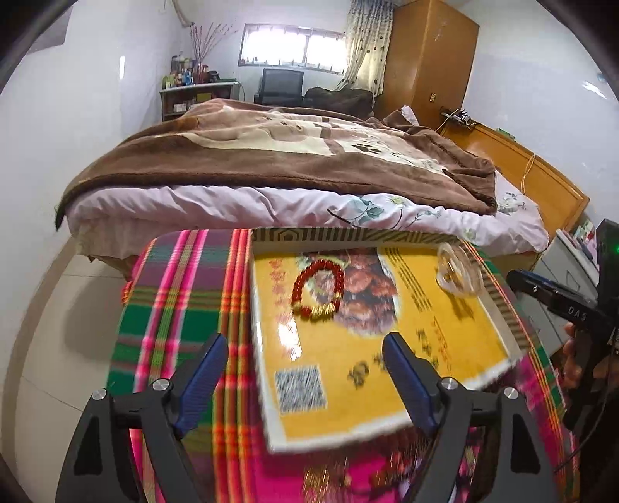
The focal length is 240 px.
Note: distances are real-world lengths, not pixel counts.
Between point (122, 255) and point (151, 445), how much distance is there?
579 mm

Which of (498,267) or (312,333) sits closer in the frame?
(312,333)

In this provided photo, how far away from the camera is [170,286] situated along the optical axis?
9.16 inches

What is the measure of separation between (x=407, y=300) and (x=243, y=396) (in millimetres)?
207

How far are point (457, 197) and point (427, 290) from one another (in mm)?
690

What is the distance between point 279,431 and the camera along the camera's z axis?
152 millimetres

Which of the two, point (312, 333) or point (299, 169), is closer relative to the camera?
point (312, 333)

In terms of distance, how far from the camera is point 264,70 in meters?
1.745

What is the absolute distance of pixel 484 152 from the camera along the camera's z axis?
1235 mm

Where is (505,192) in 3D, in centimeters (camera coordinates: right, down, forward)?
(102.6, -40.4, 86.1)

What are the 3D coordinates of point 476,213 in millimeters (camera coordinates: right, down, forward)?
(630, -213, 699)

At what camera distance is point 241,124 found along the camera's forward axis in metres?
0.852

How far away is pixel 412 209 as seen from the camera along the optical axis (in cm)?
54.9

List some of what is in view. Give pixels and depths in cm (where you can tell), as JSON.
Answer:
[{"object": "red bead bracelet", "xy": [318, 289]}, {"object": "bed", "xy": [294, 170], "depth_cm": 58.4}, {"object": "shallow yellow box lid", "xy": [348, 396], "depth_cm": 17.9}, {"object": "plaid cloth", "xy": [174, 310], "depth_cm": 21.4}]

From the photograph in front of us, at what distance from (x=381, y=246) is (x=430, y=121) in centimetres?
202.6

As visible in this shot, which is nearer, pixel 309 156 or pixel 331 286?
pixel 331 286

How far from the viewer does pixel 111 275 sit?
2.674ft

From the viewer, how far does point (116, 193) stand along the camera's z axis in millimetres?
382
